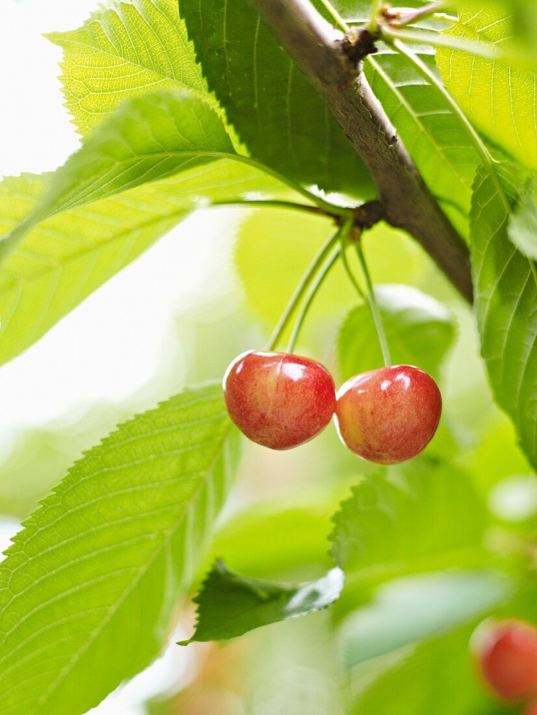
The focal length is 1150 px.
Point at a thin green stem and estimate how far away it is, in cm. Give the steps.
Pixel: (457, 114)
Endpoints: (387, 36), (510, 209)
Span in the image = sqrt((510 - 387)^2 + (209 - 36)^2) = 212 px
Real span ≈ 4.2 cm
Distance = focal length * real span / span in the image = 1150 * 4.2 / 212 = 22.8 cm
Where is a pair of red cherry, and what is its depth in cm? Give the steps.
Pixel: (314, 400)
Endpoints: (223, 390), (438, 420)
Span in the image = sqrt((438 - 223)^2 + (420 - 390)^2) = 217 px
Real span ≈ 4.4 cm
Distance = focal length * real span / span in the image = 1150 * 4.4 / 217 = 23.3 cm
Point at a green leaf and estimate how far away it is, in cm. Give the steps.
Pixel: (140, 149)
Endpoints: (39, 208), (215, 113)
Span in the image = sqrt((215 - 39)^2 + (208 - 113)^2) = 200 px
Real span ≈ 3.7 cm
Distance = focal length * real span / span in the image = 1150 * 3.7 / 200 = 21.3 cm
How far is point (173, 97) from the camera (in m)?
0.213
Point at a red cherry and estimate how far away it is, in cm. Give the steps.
Pixel: (278, 398)
Endpoints: (223, 383), (332, 413)
Span in the image = sqrt((332 - 223)^2 + (413 - 383)^2) = 113 px
Real span ≈ 2.3 cm
Distance = focal length * real span / span in the image = 1150 * 2.3 / 113 = 23.4 cm
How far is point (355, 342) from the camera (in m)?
0.297
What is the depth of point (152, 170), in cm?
22.2
